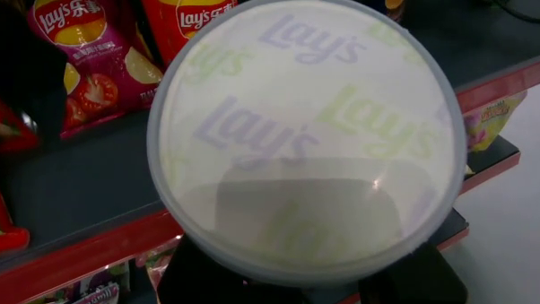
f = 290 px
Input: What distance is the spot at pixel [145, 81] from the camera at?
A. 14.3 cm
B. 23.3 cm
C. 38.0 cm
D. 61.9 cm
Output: C
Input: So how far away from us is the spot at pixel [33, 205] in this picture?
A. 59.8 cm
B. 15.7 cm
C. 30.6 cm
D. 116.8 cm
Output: C
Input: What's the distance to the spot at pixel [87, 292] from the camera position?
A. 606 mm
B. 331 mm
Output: A
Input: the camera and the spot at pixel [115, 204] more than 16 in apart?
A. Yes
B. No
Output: B
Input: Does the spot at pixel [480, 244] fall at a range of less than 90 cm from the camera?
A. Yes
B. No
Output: B
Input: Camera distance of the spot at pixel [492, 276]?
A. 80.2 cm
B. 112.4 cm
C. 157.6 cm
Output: B
